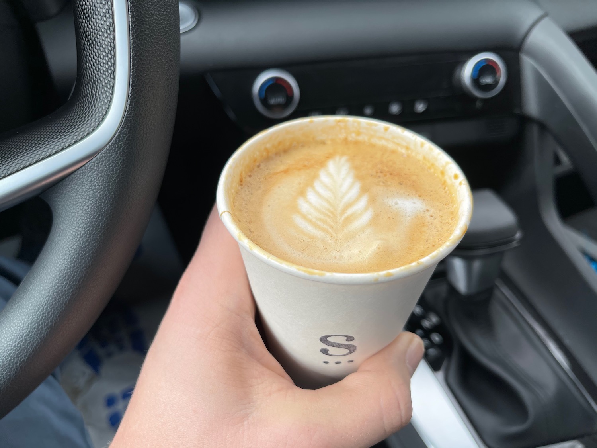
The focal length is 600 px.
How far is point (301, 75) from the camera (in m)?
0.304
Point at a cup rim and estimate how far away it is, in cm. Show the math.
Pixel: (332, 274)
Endpoints: (217, 206), (468, 224)
Size in the image = √((468 - 217)² + (224 - 206)²) = 252 px
Physical size ≈ 8.3 cm
Distance from the camera = focal length · physical size / size in the image = 600 · 8.3 / 252 = 19.8 cm
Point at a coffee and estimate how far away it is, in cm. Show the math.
Pixel: (344, 202)
Endpoints: (231, 197), (457, 210)
Size in the image = √((457 - 231)² + (210 - 197)²) = 226 px
Physical size ≈ 9.0 cm
Distance from the camera = focal length · physical size / size in the image = 600 · 9.0 / 226 = 23.9 cm
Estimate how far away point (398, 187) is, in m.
0.247
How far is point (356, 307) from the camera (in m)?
0.209
